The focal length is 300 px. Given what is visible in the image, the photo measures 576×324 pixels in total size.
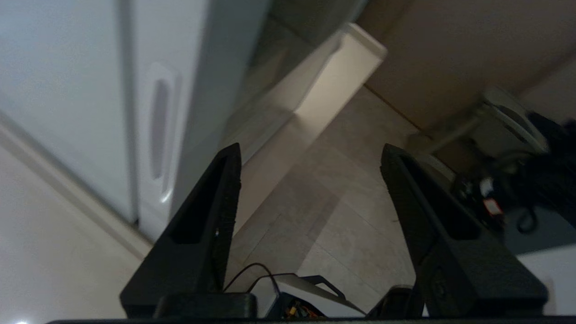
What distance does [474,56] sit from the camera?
1734 millimetres

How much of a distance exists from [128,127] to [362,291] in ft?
5.353

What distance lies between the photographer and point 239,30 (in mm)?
169

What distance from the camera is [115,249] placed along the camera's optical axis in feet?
1.175

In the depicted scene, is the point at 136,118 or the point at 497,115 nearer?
the point at 136,118

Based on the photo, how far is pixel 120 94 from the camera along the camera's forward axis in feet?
0.645

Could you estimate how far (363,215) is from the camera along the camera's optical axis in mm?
1810

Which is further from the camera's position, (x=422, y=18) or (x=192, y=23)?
(x=422, y=18)

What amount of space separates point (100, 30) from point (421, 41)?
2036 millimetres

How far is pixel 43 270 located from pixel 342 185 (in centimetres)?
161.6

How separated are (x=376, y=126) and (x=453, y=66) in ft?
2.031

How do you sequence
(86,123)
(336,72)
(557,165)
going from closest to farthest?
1. (86,123)
2. (557,165)
3. (336,72)

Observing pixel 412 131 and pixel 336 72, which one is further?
pixel 412 131

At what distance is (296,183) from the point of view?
65.81 inches

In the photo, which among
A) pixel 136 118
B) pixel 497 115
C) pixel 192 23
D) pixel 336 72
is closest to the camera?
pixel 192 23

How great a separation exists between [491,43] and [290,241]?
1.546 meters

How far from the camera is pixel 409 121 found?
7.569ft

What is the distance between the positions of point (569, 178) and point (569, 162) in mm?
35

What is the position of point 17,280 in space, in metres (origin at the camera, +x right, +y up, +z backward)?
(-0.301, -0.132, -0.325)

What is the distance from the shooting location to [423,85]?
2.017 metres

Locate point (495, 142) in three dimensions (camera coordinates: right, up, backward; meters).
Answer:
(1.149, 0.106, -1.643)

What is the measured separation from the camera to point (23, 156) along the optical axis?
371 mm

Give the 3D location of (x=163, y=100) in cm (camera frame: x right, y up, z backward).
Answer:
(-7.5, 3.7, -18.0)
